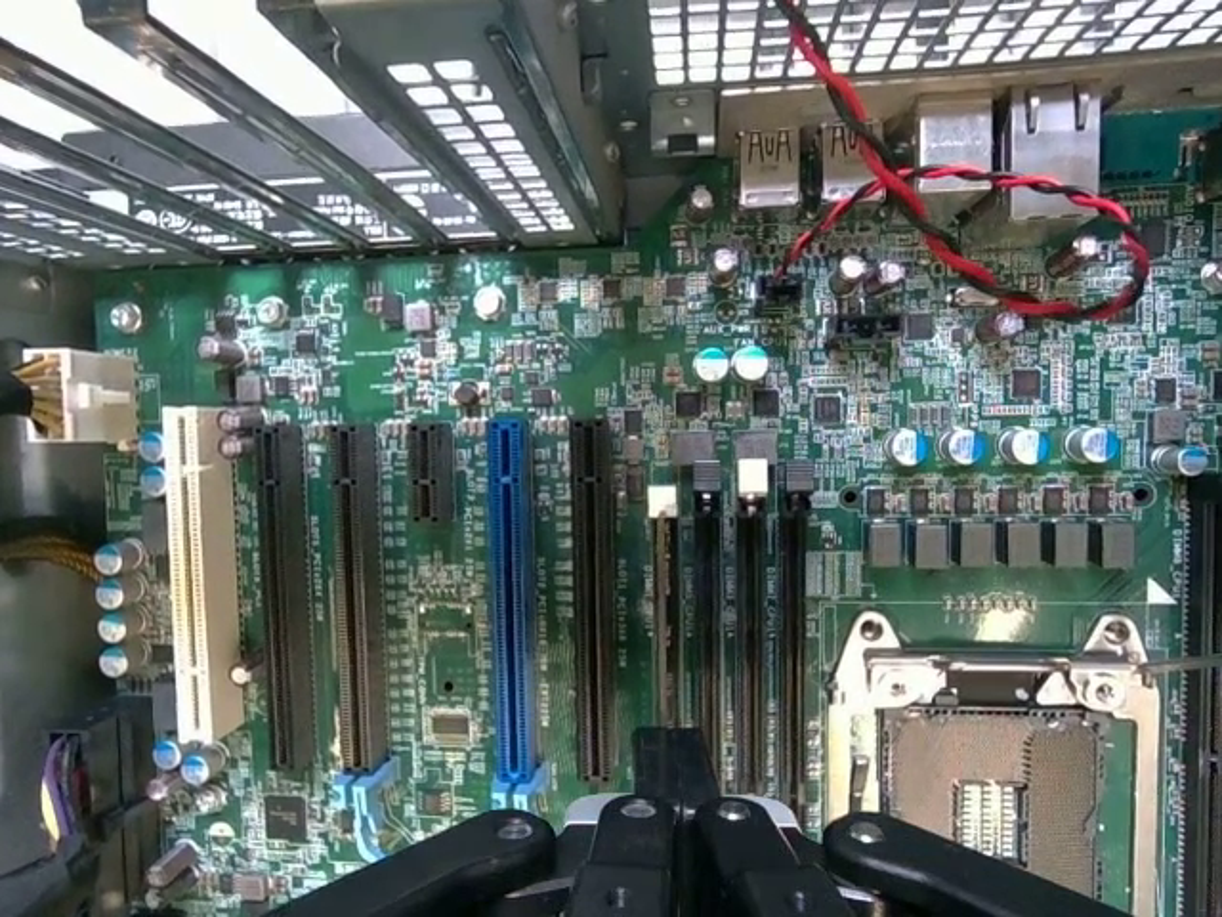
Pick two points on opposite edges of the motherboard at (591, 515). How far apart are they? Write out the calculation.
Actual span ≈ 27.6 cm
Opposite edges: (109, 515), (1190, 515)
Apparent span = 1190 - 109 = 1081 px
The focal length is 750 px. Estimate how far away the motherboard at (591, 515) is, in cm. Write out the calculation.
Depth = focal length · actual span / apparent span = 750 · 27.6 / 1081 = 19.1 cm
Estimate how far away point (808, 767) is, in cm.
18.7
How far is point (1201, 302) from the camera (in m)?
0.172
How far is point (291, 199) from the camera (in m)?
0.151
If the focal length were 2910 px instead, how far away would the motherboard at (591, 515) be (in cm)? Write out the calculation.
Depth = focal length · actual span / apparent span = 2910 · 27.6 / 1081 = 74.3 cm
